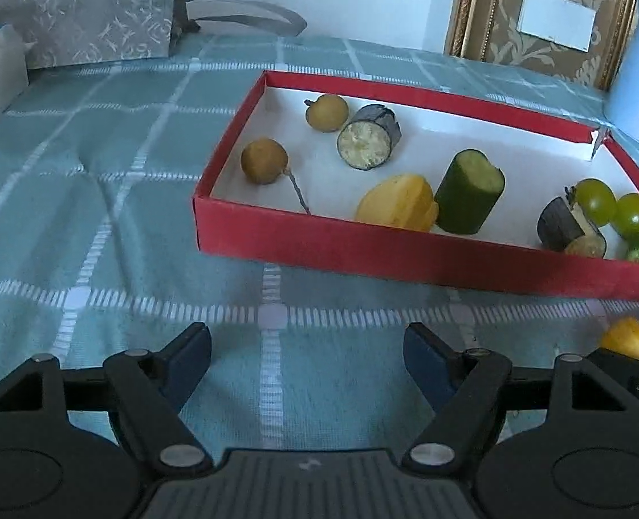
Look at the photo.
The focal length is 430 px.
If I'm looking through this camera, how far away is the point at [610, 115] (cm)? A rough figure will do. 48 centimeters.
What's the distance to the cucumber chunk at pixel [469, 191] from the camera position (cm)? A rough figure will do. 22 centimeters.
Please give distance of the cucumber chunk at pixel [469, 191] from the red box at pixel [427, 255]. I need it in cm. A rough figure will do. 5 centimeters.
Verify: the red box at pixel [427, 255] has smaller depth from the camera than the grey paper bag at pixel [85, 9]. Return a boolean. True
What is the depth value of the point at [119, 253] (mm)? 195 millimeters.
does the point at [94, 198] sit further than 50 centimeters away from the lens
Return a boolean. False
